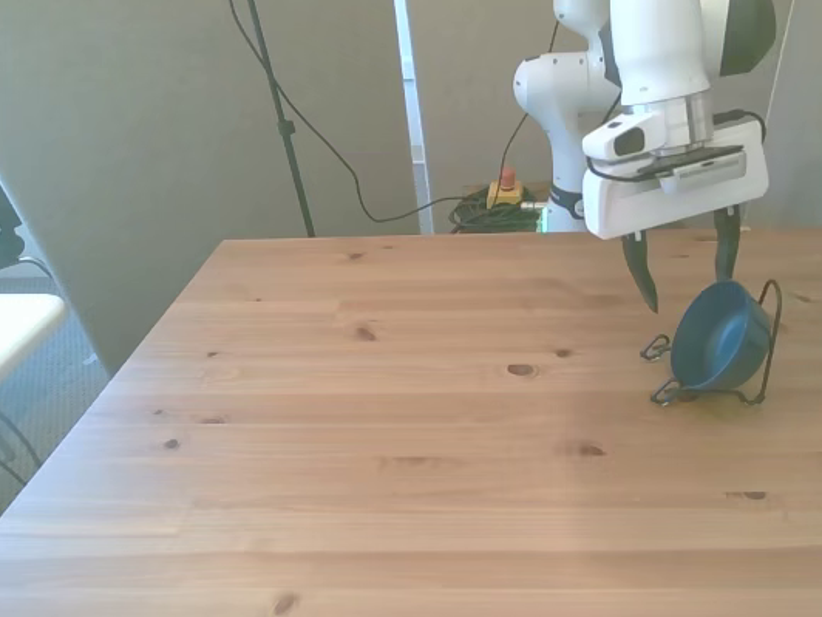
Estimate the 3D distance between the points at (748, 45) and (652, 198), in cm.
18.5
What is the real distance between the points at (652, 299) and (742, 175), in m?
0.158
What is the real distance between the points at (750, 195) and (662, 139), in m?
0.134
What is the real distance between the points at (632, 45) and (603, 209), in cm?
15.5
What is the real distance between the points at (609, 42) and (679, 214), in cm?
19.1
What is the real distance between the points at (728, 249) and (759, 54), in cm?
20.4
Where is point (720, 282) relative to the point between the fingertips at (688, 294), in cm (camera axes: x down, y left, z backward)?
-1.4, -3.7, -0.3
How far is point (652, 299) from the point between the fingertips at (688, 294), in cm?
5.0
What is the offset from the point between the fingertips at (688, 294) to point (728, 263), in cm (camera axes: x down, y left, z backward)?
-3.4, -4.0, 1.3
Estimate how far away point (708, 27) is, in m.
0.620
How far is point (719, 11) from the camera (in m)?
0.617
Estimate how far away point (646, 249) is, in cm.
64.2
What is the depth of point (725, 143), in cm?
62.0
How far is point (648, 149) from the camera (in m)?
0.587
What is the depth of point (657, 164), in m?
0.611
